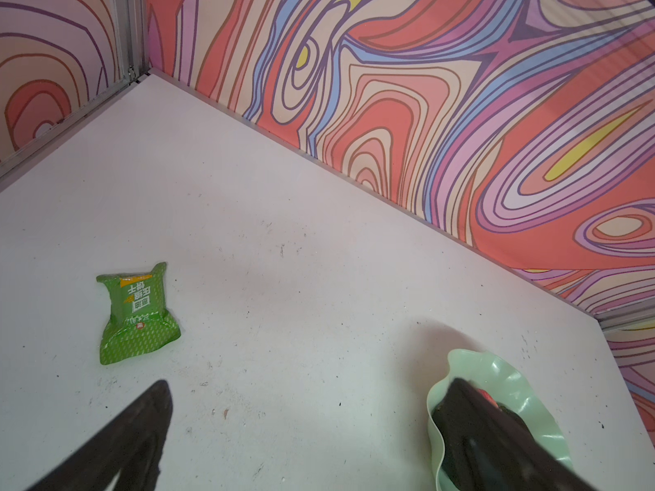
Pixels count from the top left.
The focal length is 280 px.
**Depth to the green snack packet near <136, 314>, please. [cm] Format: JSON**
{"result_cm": 26.0}

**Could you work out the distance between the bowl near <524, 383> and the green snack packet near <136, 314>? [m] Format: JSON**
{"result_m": 0.499}

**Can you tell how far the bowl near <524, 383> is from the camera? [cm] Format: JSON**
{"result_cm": 41.0}

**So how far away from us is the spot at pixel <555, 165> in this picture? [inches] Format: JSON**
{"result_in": 20.3}

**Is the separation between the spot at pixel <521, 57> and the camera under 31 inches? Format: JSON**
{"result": true}

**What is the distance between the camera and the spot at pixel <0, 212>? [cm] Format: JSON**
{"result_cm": 25.7}

